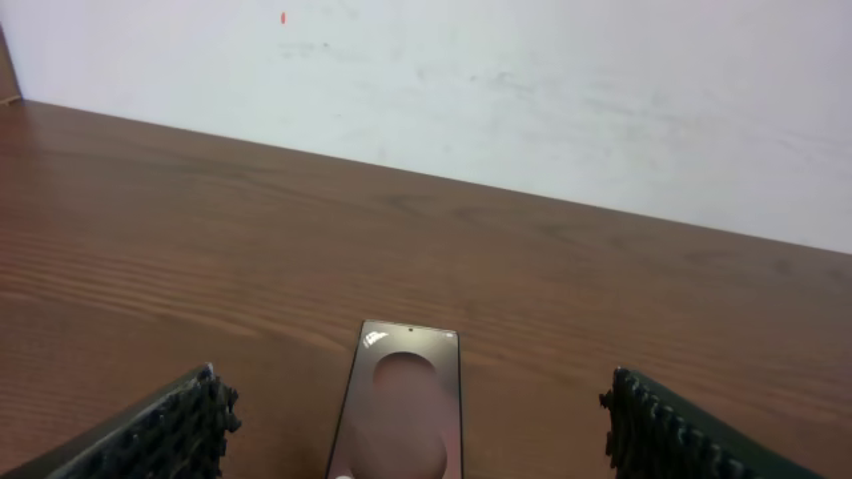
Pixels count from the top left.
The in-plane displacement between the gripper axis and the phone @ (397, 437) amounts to 0.8 in to the left and 6.1 in down.
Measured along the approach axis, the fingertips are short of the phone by 4.5 in.
